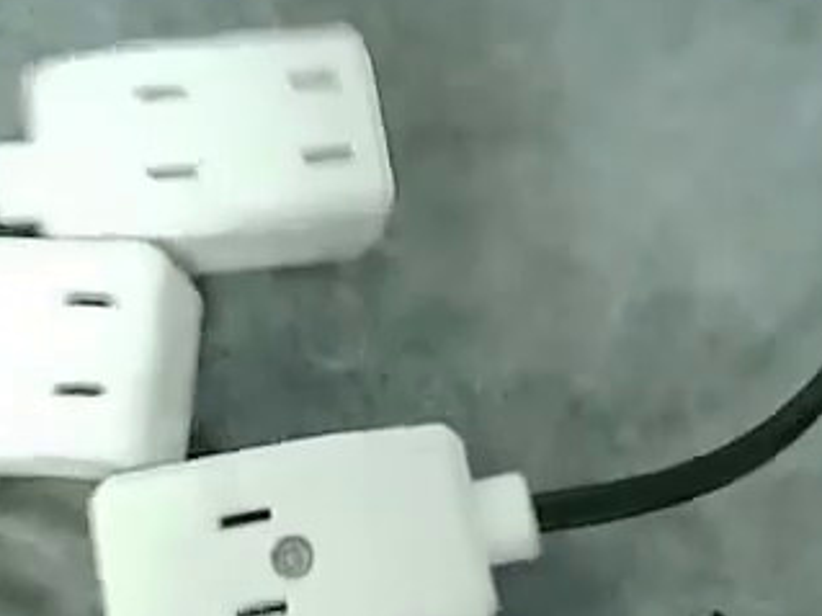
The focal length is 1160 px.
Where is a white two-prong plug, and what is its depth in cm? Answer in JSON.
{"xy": [362, 539], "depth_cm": 14.6}
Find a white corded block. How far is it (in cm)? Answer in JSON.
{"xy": [230, 148], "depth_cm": 16.1}
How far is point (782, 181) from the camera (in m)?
0.19
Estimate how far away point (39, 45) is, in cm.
18.2
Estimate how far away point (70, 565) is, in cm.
16.8
